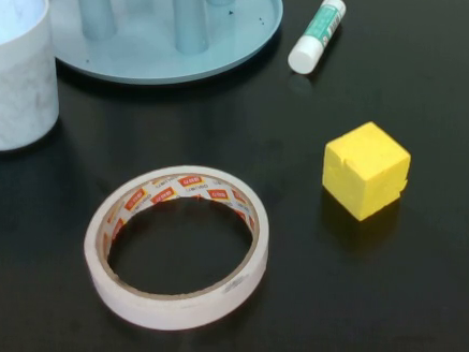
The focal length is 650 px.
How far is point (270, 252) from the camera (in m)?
0.386
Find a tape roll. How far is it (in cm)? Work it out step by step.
Pixel: (201, 308)
Edge pixels: (91, 277), (266, 218)
Apparent span = √((266 - 91)² + (277 - 218)²) = 185 px
True span ≈ 9.8 cm
Depth = focal length · true span / apparent span = 650 · 9.8 / 185 = 34.4 cm
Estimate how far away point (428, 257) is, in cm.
39.5
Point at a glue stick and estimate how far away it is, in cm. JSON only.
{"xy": [303, 59], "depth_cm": 52.1}
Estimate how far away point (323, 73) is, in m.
0.525
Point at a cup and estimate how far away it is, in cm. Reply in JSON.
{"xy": [22, 97], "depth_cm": 40.2}
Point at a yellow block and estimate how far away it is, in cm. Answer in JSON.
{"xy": [365, 163], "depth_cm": 39.2}
